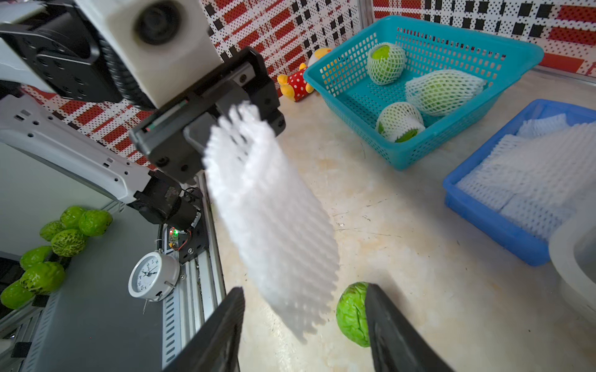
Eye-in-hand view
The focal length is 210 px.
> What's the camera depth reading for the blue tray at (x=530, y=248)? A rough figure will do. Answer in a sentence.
The range from the camera to the blue tray at (x=530, y=248) is 24 cm.
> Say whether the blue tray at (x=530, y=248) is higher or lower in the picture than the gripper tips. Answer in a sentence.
In the picture, the blue tray at (x=530, y=248) appears higher than the gripper tips.
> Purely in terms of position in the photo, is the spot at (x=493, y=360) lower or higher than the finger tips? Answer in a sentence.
The spot at (x=493, y=360) is lower in the photo.
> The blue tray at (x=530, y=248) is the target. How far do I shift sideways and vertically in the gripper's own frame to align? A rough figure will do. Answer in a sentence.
It's 26 cm to the right and 8 cm down in the gripper's frame.
